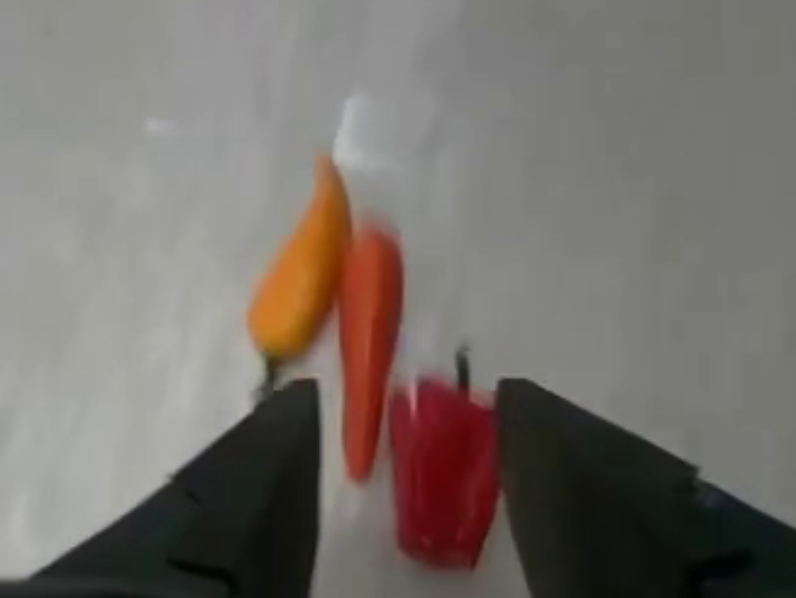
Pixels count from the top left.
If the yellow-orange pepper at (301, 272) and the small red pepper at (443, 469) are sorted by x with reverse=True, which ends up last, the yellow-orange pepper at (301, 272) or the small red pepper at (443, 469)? the yellow-orange pepper
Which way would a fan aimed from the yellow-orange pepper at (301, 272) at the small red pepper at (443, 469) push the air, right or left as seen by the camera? right
